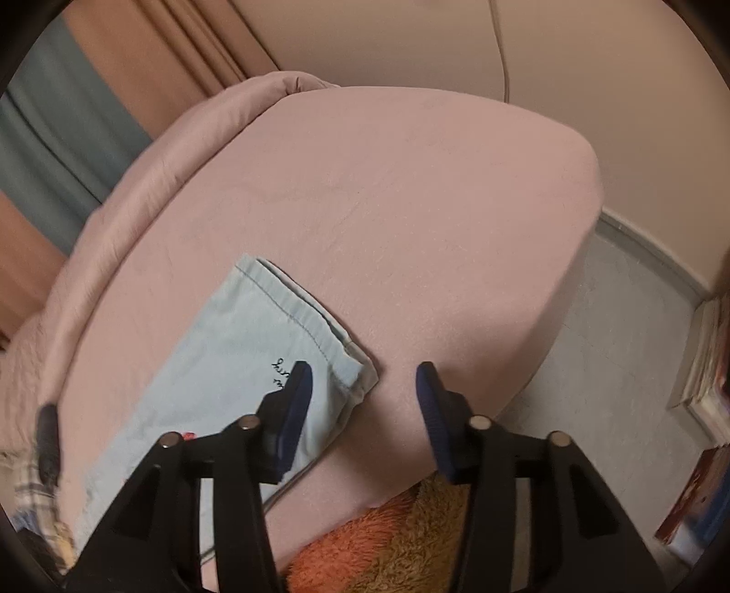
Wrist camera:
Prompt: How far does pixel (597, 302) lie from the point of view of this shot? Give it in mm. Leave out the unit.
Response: 515

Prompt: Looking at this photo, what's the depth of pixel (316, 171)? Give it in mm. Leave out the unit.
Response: 243

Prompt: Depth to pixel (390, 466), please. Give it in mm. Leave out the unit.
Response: 117

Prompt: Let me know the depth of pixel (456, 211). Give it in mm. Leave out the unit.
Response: 170

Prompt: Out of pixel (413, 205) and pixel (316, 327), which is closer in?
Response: pixel (316, 327)

